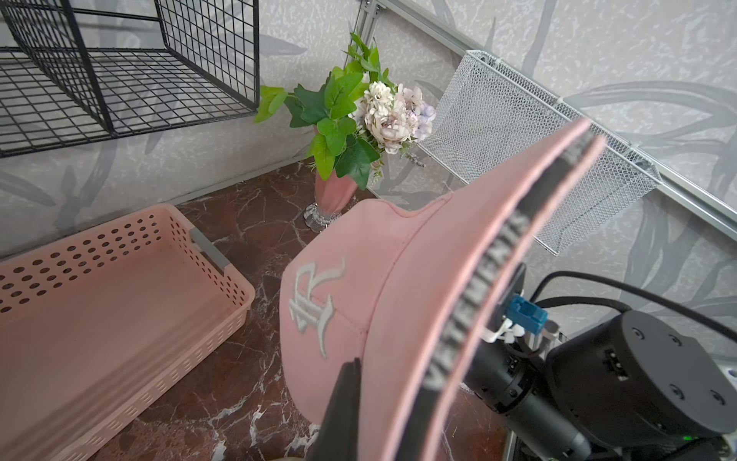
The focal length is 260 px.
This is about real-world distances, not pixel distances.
**Question:** Could you work out the distance between point [611, 392] and point [594, 271]?
**Answer:** It comes to 560 mm.

**Question:** Camera distance of point [632, 46]?
**Answer:** I'd say 412 mm.

**Question:** I'd like the distance from the camera to point [119, 259].
**Answer:** 382 mm or so.

**Question:** How far off is point [112, 145] from whoever took this picture?
**Answer:** It's about 393 mm away.

**Question:** What distance separates point [331, 42] from the camera?
**Answer:** Close to 595 mm.

**Question:** Point [594, 271] farther than point [642, 14] by?
**Answer:** I'd say 170 mm.

**Question:** What's the camera depth reading for point [611, 392]?
**Answer:** 139 mm from the camera.

